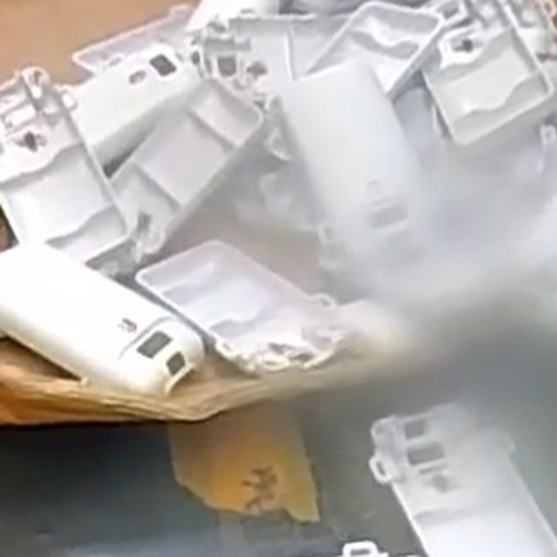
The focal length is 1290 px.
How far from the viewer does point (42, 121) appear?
55.4cm

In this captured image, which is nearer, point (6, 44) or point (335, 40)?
point (335, 40)

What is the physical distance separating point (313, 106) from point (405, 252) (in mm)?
81

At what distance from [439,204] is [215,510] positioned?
15.7 cm

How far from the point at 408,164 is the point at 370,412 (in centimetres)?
12.2

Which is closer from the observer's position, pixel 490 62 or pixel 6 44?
pixel 490 62

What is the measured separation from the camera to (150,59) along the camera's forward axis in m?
0.586

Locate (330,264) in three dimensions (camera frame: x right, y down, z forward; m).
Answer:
(0.020, -0.005, 0.515)

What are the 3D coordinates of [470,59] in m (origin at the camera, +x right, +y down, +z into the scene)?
(0.084, -0.096, 0.576)

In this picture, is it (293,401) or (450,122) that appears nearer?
(293,401)

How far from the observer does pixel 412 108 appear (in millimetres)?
563

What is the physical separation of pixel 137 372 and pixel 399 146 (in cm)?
16.0

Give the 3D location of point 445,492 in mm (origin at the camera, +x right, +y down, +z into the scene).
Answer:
(60, 77, 467)

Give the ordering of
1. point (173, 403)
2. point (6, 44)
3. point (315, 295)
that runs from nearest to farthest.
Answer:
point (173, 403), point (315, 295), point (6, 44)

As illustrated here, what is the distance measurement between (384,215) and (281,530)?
13.9 cm

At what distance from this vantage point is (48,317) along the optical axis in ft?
1.594

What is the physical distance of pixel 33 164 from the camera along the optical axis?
55.4 centimetres

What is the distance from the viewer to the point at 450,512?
0.457m

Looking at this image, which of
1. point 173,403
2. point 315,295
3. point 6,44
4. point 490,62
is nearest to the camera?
point 173,403

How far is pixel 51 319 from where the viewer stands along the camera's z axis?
485 mm

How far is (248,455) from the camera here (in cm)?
46.9

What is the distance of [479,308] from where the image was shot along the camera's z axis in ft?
1.613

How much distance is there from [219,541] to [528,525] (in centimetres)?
10.7
